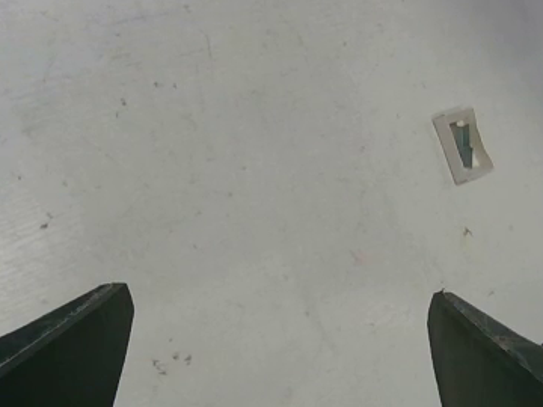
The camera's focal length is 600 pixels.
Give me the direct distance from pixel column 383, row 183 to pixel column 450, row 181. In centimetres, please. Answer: 6.0cm.
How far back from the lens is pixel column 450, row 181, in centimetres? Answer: 44.2cm.
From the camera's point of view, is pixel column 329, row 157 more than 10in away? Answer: Yes.
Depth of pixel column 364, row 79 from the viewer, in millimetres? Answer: 428mm.
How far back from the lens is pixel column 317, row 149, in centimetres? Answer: 40.0cm.
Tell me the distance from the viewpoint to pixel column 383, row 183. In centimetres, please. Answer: 41.7cm.
